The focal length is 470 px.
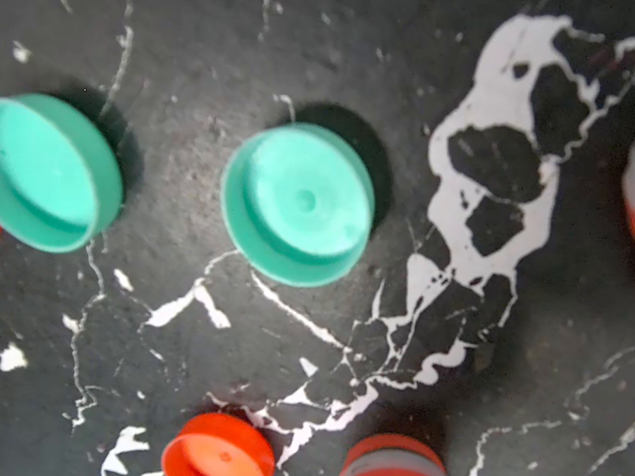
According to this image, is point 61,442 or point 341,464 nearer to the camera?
point 341,464

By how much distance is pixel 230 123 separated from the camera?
8.9cm

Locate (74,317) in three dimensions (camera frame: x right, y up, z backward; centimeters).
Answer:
(-5.4, -1.8, -11.8)

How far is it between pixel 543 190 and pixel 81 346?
109 mm

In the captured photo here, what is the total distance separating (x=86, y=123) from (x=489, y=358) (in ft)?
0.283

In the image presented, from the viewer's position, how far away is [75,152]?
0.091 meters

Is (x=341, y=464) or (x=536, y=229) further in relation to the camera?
(x=341, y=464)

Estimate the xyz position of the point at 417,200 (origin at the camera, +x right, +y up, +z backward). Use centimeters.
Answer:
(1.8, 0.6, -8.3)

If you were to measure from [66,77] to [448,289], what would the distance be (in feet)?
0.255

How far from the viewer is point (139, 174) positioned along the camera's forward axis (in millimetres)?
98

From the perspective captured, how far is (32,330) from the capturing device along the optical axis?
12.3cm

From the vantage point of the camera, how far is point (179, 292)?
0.350 feet

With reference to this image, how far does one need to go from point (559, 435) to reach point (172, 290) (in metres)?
0.089

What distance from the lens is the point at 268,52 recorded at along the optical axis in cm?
8.2

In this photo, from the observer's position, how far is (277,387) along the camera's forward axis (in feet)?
0.357

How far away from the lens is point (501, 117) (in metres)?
0.074

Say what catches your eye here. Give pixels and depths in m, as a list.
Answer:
- red cap [391, 444]: 0.098 m

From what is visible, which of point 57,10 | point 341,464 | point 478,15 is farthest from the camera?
point 341,464
